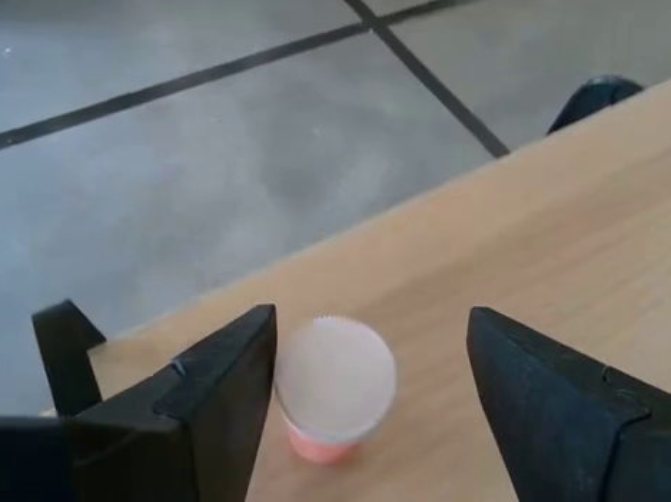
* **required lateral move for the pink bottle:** left
